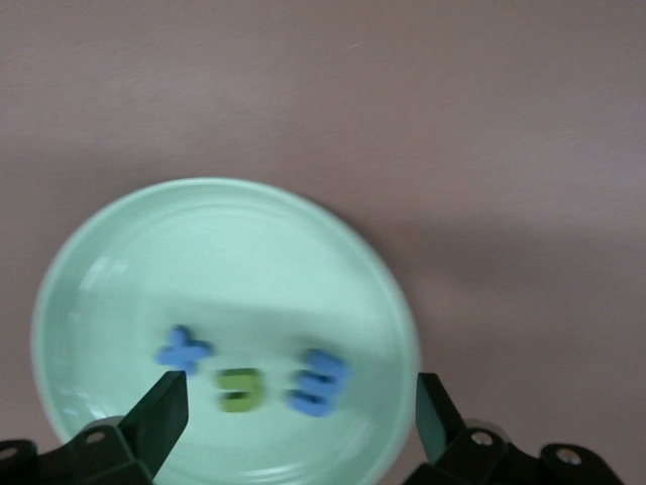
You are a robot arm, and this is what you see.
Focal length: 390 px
Guess how far the spot at (346, 334) is from the lens.
A. 45 centimetres B. 22 centimetres
B
Quick sanity check: the spot at (415, 141) more than 10 centimetres out from the camera?
A. Yes B. No
A
What's the camera depth reading for the spot at (514, 430)?
A. 23 centimetres B. 5 centimetres C. 2 centimetres D. 11 centimetres
A
What's the depth to the spot at (165, 293)?
A. 22 centimetres B. 34 centimetres
A
Tell me how far into the scene the spot at (79, 426) sits, measured from the camera.
A. 53 centimetres B. 82 centimetres C. 34 centimetres D. 22 centimetres
D
If I'm looking through this camera, how far away is the spot at (388, 443)?
A. 5 centimetres B. 20 centimetres C. 42 centimetres D. 10 centimetres
B
What's the camera's distance to the spot at (116, 367)?
A. 7 centimetres B. 23 centimetres C. 13 centimetres
B
